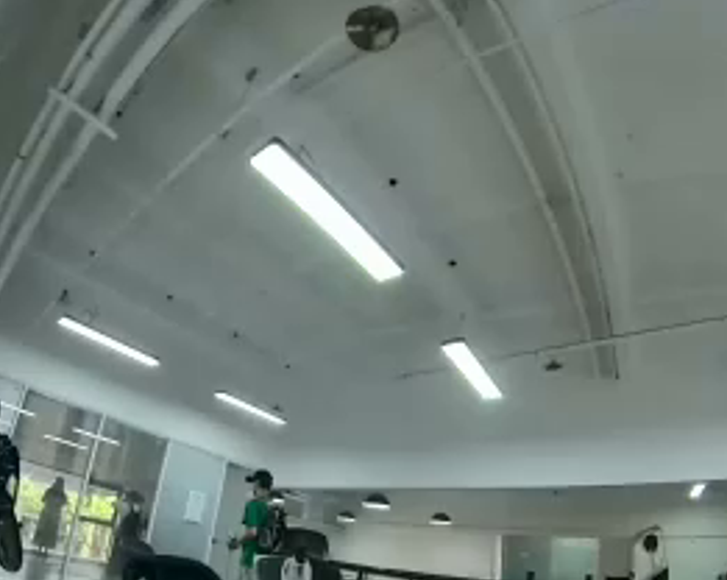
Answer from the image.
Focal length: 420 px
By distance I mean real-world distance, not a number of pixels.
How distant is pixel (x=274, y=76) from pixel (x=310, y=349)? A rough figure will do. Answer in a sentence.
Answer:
Pixel (x=274, y=76) lies at a distance from pixel (x=310, y=349) of about 3.6 metres.
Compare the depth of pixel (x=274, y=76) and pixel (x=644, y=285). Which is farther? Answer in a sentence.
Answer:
Checking pixel (x=274, y=76) against pixel (x=644, y=285), the farther from the camera turns out to be pixel (x=644, y=285).
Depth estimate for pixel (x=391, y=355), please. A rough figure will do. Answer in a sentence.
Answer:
The z-distance from the camera to pixel (x=391, y=355) is 5.4 metres.
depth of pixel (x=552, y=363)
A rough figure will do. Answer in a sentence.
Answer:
Pixel (x=552, y=363) is at a depth of 3.6 metres.
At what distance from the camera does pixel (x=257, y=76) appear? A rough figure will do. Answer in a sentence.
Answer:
Measured from the camera, pixel (x=257, y=76) is 2.5 metres away.
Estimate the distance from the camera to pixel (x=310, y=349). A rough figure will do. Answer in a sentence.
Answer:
Pixel (x=310, y=349) is at a depth of 5.5 metres.
